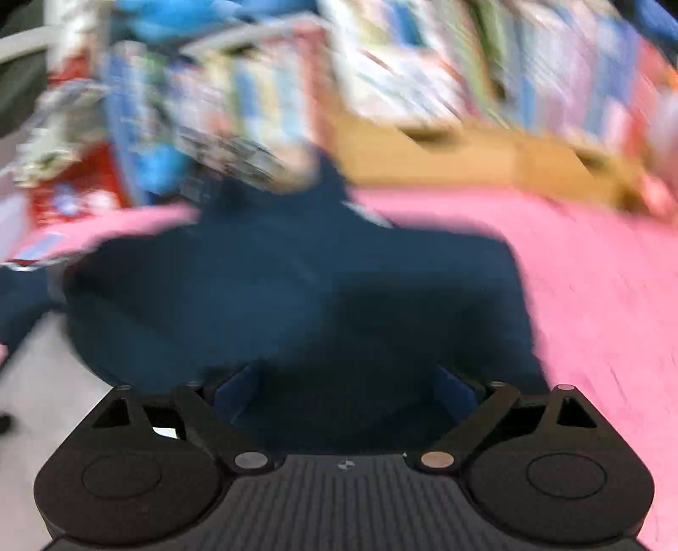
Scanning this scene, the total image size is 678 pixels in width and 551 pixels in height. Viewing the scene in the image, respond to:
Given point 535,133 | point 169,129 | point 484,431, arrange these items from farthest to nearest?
point 169,129
point 535,133
point 484,431

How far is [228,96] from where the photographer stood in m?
0.362

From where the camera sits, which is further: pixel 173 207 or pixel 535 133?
pixel 173 207

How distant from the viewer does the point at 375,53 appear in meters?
0.330

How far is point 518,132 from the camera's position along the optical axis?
12.91 inches

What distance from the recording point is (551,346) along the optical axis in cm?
17.5

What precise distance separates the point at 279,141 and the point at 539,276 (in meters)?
0.365

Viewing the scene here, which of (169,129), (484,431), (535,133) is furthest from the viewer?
(169,129)

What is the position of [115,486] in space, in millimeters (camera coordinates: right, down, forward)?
(-42, 35, 38)

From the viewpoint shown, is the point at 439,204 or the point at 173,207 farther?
the point at 173,207

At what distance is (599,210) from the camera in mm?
322

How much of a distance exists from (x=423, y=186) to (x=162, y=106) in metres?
0.395

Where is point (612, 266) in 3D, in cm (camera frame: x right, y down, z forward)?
(26.9, -2.6, 23.3)

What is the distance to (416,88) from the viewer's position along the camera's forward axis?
30.8 centimetres

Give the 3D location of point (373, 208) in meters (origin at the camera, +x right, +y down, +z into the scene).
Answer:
(0.031, -0.093, 0.346)

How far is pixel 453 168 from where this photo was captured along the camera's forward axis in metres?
0.349

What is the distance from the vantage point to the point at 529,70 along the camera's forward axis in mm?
274

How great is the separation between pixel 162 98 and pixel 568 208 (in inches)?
23.15

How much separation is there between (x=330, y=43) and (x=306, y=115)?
4.30 inches

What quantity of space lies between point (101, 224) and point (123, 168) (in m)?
0.102

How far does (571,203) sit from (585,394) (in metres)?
0.307

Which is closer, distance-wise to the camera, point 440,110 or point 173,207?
point 440,110

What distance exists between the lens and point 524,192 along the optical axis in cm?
34.7
